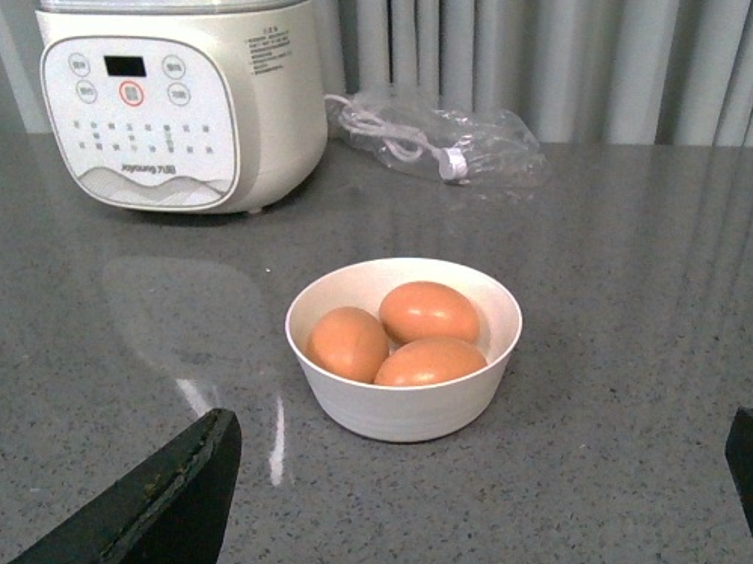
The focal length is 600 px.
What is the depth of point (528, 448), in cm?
28.9
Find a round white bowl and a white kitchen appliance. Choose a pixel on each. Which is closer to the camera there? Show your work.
Round white bowl: pixel (378, 412), depth ≈ 27.1 cm
White kitchen appliance: pixel (183, 76), depth ≈ 42.6 cm
Comparison: 27.1 < 42.6
Closer: round white bowl
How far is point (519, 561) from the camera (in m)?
0.238
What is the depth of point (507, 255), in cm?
46.1
